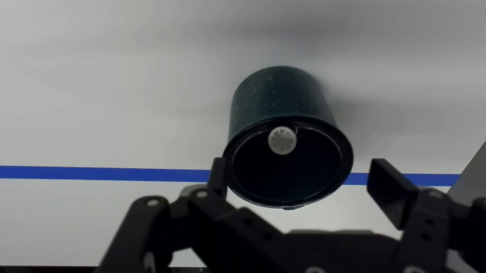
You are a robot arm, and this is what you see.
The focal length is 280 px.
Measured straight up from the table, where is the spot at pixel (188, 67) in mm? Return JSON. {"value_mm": 0}
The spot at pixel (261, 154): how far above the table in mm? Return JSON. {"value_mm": 51}
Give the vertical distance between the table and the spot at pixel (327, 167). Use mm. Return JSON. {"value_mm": 81}
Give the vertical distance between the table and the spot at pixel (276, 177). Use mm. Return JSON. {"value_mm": 70}
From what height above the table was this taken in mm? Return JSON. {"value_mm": 246}
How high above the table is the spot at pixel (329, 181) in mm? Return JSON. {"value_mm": 89}
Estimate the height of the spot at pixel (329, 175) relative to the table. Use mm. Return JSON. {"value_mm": 86}
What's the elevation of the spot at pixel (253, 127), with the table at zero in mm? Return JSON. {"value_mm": 89}
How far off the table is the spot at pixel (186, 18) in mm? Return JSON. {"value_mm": 0}
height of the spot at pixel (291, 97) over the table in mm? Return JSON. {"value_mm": 62}
